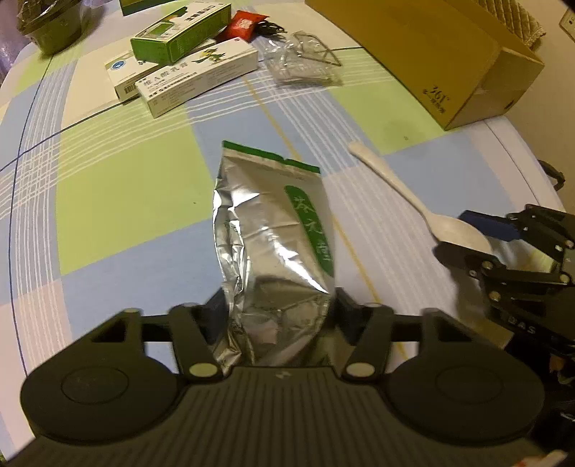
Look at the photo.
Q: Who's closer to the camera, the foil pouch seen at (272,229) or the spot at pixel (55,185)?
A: The foil pouch seen at (272,229) is the nearer one.
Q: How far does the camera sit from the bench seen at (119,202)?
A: It's 187mm away.
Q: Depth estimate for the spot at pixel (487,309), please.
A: The spot at pixel (487,309) sits about 126mm away.
